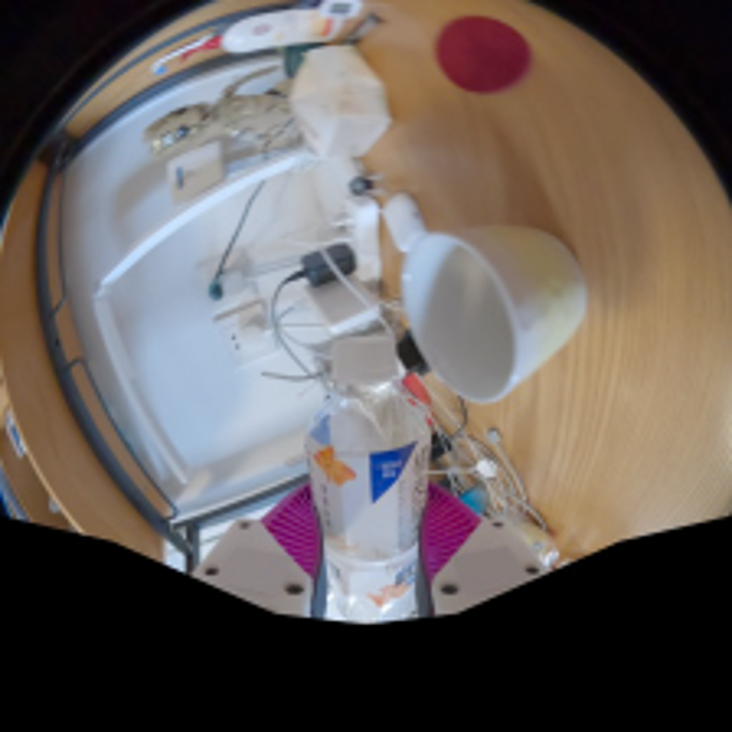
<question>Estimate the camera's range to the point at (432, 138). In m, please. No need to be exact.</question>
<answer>0.18 m.</answer>
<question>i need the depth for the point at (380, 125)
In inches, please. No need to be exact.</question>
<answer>8 in.</answer>
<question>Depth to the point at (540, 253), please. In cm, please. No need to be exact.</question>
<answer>12 cm.</answer>
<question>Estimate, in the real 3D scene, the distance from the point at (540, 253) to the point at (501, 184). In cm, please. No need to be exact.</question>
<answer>8 cm.</answer>
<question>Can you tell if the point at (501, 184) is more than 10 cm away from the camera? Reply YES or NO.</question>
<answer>YES.</answer>
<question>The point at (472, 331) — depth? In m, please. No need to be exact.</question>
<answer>0.17 m.</answer>
